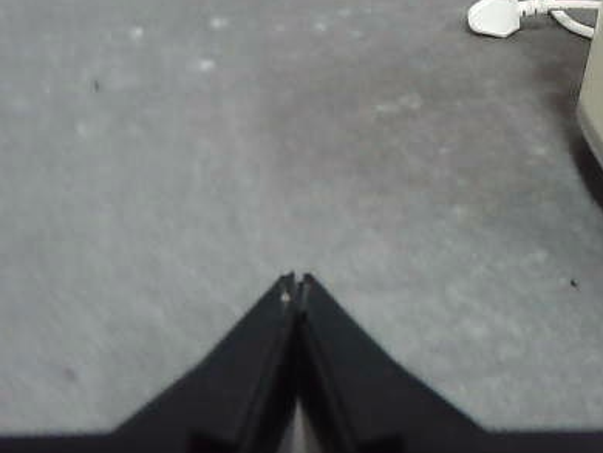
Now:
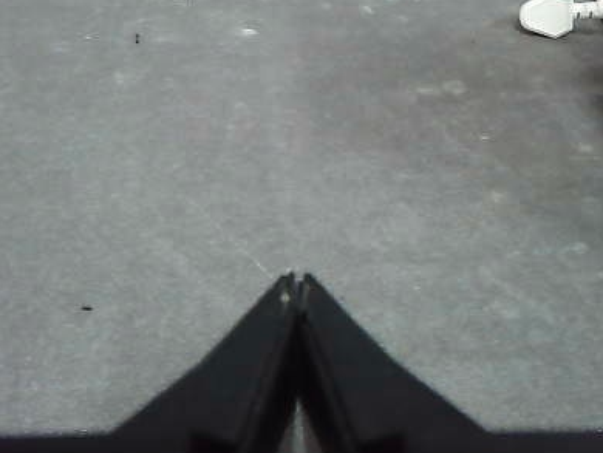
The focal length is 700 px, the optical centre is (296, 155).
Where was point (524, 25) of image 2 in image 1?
[474, 28]
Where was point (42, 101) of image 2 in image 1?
[8, 163]
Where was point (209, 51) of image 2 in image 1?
[169, 90]
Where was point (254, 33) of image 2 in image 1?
[212, 65]
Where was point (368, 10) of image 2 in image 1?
[322, 27]
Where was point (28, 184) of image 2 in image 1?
[3, 253]
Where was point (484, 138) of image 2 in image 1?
[443, 152]
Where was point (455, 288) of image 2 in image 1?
[425, 311]
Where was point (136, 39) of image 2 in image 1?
[96, 86]
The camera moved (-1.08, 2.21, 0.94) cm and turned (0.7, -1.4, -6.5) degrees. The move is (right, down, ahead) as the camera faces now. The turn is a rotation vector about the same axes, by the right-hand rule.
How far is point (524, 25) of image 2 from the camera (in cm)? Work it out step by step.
Same point in image 1: (474, 28)
Lens distortion: small
With the camera's turn undone = (474, 28) rotated by (-0.7, 1.4, 6.5) degrees = (505, 58)
Disparity in y = 58 - 25 = 33 px
Pixels from centre = 58 - 155 = -97 px
Depth = (focal length * move down - pixels from centre * move ahead) / disparity = (700 * 2.21 - (-97) * 0.94) / 33 = (1547 - (-91.18)) / 33 = 1638.18 / 33 = 49.6 cm
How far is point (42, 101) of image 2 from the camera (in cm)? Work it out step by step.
Same point in image 1: (8, 163)
Lens distortion: small
With the camera's turn undone = (8, 163) rotated by (-0.7, 1.4, 6.5) degrees = (28, 140)
Disparity in y = 140 - 101 = 39 px
Pixels from centre = 140 - 155 = -15 px
Depth = (focal length * move down - pixels from centre * move ahead) / disparity = (700 * 2.21 - (-15) * 0.94) / 39 = (1547 - (-14.1)) / 39 = 1561.1 / 39 = 40.0 cm
